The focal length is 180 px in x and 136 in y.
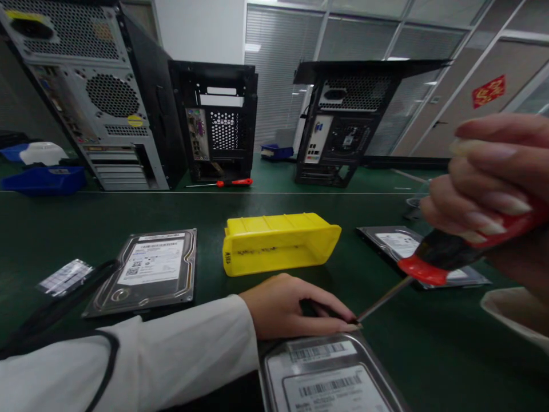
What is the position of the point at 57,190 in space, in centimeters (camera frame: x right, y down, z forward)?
(-56.2, -5.2, 39.2)

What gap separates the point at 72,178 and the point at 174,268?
47.0cm

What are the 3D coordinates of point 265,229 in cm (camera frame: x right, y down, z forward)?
(-1.2, 3.9, 22.4)

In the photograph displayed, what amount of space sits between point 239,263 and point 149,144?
39.7 cm

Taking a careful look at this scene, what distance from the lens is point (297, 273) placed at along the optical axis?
0.841ft

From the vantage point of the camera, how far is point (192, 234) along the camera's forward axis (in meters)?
0.27

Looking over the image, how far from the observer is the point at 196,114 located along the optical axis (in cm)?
40.1

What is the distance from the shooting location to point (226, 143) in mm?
464

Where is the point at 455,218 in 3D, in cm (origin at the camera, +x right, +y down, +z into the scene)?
(9.3, 0.8, 10.6)

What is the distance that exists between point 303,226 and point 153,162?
41.2cm

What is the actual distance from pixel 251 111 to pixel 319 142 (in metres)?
0.21

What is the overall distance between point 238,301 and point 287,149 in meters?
0.85

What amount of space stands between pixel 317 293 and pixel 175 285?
0.507 ft

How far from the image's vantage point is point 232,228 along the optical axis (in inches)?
8.72

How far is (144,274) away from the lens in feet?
0.65

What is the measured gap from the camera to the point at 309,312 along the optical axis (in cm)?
21.0

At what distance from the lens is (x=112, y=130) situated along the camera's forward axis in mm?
335

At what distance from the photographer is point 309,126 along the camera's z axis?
48.4 centimetres

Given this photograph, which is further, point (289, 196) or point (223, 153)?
point (289, 196)
